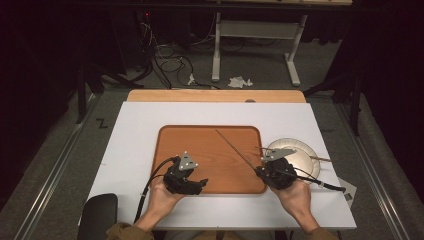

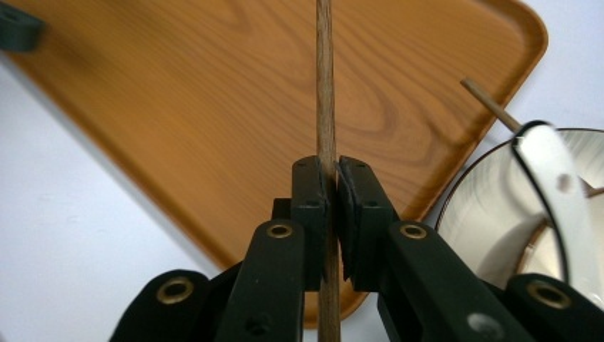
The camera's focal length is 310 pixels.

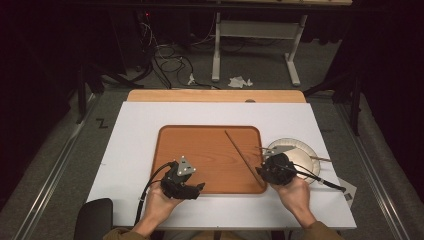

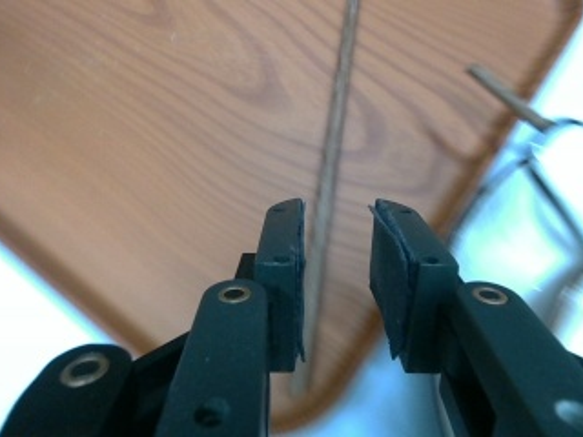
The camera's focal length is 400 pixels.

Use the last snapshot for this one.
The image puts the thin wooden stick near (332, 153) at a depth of 6.8 inches.
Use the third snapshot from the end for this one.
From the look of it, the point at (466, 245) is 6.2 inches from the camera.
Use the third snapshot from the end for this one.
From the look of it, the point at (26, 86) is 7.8 inches from the camera.
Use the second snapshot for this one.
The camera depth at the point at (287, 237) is 2.7 inches.
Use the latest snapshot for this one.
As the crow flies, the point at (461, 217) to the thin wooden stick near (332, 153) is 2.4 inches.
